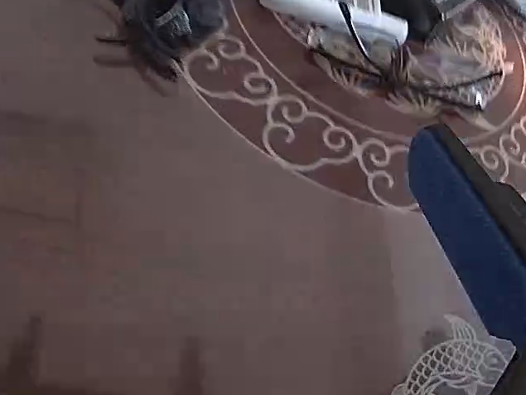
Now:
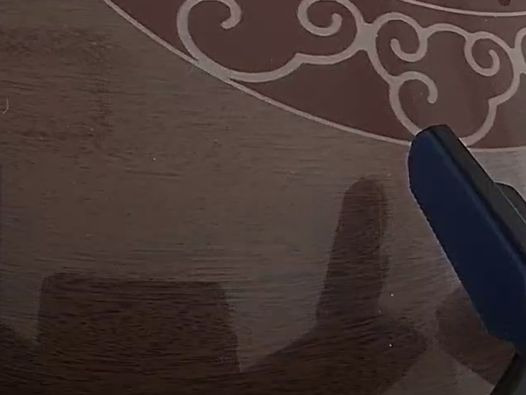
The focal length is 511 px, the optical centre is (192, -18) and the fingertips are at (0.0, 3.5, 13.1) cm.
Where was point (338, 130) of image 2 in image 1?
[343, 198]
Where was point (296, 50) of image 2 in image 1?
[321, 155]
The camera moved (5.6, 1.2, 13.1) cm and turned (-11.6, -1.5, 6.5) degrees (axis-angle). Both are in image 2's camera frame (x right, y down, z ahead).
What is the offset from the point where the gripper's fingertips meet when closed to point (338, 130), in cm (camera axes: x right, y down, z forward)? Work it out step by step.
In image 1: (343, 198)
Lens distortion: too large to triangulate
Estimated depth ≈ 12.8 cm
Right of the camera ≈ 3.9 cm
Down from the camera ≈ 3.9 cm
From the fingertips = (right, down, depth) − fingertips = (3.9, 3.9, 12.8) − (0.0, 3.5, 13.1) = (3.9, 0.4, -0.3) cm
Is that point where the fingertips would close? maybe
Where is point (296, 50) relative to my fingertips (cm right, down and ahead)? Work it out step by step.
In image 1: (321, 155)
Lens distortion: too large to triangulate
Estimated depth ≈ 14.2 cm
Right of the camera = (x − centre x) × depth ÷ focal length = (296 − 192) × 14.2 ÷ 511 = 2.9 cm
Down from the camera = (y − centre y) × depth ÷ focal length = (50 − (-18)) × 14.2 ÷ 511 = 1.9 cm
From the fingertips = (right, down, depth) − fingertips = (2.9, 1.9, 14.2) − (0.0, 3.5, 13.1) = (2.9, -1.6, 1.1) cm
Is that point where the fingertips would close? maybe
